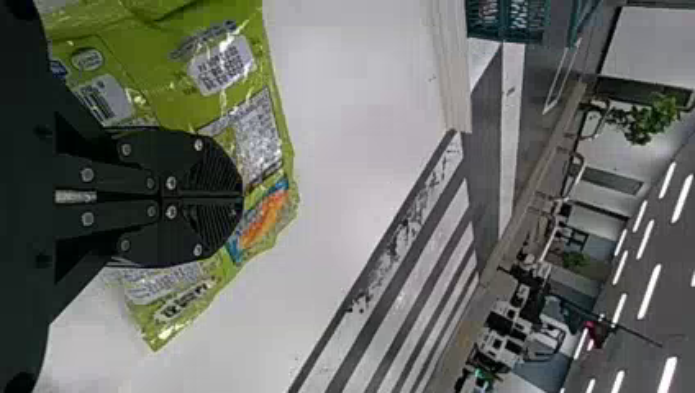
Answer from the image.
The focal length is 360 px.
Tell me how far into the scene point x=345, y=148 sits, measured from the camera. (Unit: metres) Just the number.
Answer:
0.43
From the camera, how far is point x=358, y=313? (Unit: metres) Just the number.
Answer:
2.49
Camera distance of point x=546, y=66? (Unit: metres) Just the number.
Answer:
4.45
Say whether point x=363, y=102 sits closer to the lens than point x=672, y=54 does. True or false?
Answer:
True.
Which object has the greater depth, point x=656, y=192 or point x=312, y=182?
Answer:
point x=656, y=192
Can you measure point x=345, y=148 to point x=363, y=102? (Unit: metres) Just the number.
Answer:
0.06
